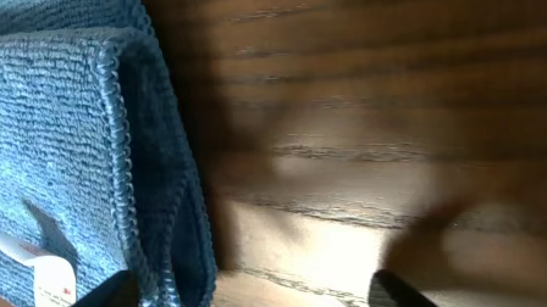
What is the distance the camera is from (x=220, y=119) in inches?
4.09

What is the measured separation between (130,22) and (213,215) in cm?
5.8

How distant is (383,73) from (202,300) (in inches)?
3.02

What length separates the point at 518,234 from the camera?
84 mm

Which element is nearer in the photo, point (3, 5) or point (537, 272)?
point (537, 272)

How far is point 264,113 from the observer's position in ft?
0.322

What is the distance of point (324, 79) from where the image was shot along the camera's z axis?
0.089 m

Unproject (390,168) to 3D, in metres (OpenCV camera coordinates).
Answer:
(0.026, 0.003, 0.090)

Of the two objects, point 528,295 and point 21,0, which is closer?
point 528,295

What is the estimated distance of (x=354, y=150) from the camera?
9.2 cm

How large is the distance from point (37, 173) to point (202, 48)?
0.055 metres

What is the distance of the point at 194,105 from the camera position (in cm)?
10.6

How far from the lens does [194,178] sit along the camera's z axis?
107 mm

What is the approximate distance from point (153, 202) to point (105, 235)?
0.014 metres

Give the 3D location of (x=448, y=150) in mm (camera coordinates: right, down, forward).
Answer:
(36, -1, 84)

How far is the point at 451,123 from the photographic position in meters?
0.082

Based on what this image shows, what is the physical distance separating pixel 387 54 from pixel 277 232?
5.4 cm

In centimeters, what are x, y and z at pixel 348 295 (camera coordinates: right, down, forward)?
(2.0, 3.8, 10.6)

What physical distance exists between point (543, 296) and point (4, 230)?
15.6 centimetres

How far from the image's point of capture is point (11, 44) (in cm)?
9.3
